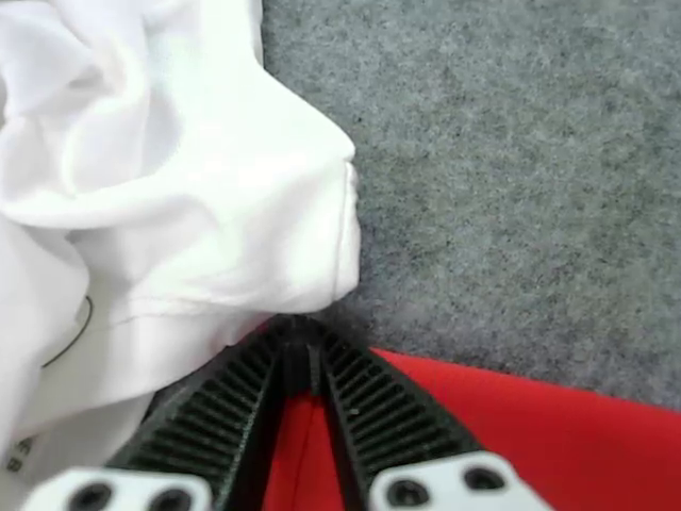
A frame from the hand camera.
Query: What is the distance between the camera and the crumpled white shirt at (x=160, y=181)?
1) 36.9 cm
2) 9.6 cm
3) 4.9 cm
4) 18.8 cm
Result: 2
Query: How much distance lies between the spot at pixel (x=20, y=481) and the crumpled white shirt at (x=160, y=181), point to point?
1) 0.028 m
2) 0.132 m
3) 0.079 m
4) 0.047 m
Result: 3
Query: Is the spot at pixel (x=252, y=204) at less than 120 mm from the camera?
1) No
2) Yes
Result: 2
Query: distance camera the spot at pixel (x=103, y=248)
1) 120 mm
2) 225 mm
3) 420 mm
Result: 1
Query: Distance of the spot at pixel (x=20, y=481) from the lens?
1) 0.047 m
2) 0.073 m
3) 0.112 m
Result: 3
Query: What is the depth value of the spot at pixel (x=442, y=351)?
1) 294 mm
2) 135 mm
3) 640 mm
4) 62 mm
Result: 2
